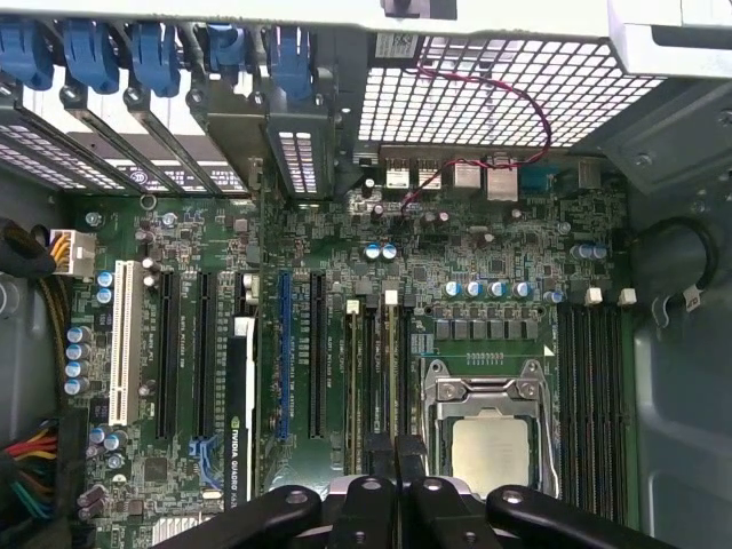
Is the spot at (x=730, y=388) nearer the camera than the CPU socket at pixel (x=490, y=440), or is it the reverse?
the spot at (x=730, y=388)

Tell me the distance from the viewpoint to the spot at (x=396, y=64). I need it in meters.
0.136 meters

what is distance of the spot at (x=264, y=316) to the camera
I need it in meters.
0.190 meters

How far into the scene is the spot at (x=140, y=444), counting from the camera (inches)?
9.6 inches

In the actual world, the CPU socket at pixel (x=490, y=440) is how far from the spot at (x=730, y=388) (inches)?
4.5 inches

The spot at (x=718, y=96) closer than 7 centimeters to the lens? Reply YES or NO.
NO

